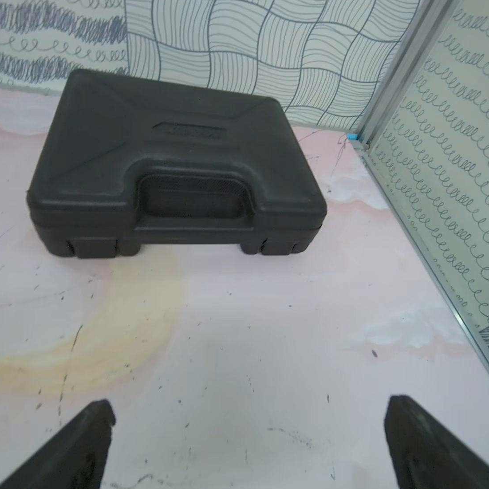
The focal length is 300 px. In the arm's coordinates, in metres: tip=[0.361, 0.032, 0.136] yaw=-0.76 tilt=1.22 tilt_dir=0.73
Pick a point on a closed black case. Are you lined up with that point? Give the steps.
Closed black case: pixel (175, 167)
Going straight down, the gripper lands at: (202, 475)
Error right in the image ≈ -0.052 m
Error up in the image ≈ 0.194 m
Image right, in the arm's axes = (cos(yaw), sin(yaw)) = (cos(-0.76), sin(-0.76)) = (0.725, -0.689)
Image up, in the arm's axes = (-sin(yaw), cos(yaw)) = (0.689, 0.725)
Move = error right × image right + error up × image up = -0.052 × (0.725, -0.689) + 0.194 × (0.689, 0.725) = (0.096, 0.176) m
Target = tip + move = (0.361, 0.032) + (0.096, 0.176) = (0.457, 0.208) m
Length of the move = √(0.096² + 0.176²) = 0.200 m
Lined up (within 0.02 m)? 0.200 ≥ 0.02, so no
